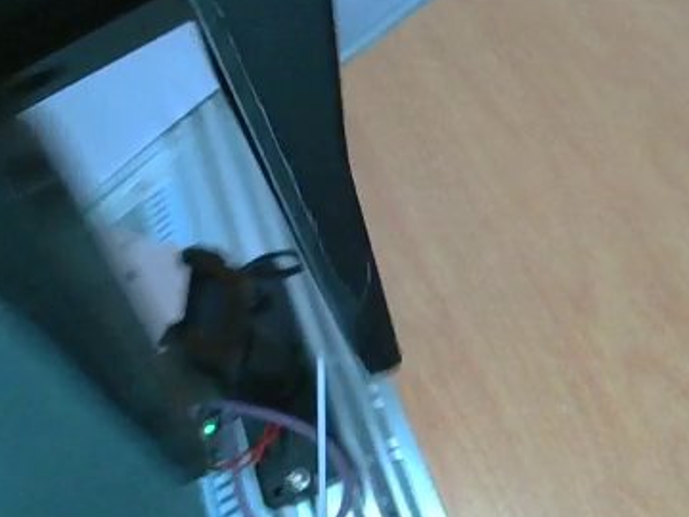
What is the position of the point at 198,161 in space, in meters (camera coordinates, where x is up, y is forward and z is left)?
(0.091, 0.720, 0.139)

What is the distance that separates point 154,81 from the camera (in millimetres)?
721

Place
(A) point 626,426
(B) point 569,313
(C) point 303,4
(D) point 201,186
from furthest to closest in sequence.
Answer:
(D) point 201,186 → (B) point 569,313 → (A) point 626,426 → (C) point 303,4

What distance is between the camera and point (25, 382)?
28.49 inches

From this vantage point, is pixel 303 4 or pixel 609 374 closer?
pixel 303 4

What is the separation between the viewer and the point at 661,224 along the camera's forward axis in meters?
0.464

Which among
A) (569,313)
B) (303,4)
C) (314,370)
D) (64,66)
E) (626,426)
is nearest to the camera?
(303,4)

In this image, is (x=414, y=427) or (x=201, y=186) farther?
(x=201, y=186)

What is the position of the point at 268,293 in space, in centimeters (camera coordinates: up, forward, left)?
(-2.9, 59.3, 6.0)

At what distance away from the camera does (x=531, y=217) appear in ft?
1.687

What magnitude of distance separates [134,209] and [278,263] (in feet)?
0.696

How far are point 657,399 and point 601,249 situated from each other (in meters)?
0.102

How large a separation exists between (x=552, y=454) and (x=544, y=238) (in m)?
0.143

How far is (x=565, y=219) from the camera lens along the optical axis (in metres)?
0.500

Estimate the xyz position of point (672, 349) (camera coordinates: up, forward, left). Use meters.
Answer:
(-0.052, 0.430, -0.187)

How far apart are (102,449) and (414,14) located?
1.492ft

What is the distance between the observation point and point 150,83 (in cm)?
72.1

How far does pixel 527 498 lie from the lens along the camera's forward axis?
0.437 m

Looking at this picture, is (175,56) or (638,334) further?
(175,56)

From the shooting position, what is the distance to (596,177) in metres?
0.500

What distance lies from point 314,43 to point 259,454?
1.534ft

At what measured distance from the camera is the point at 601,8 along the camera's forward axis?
0.552m

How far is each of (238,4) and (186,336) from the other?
1.156ft
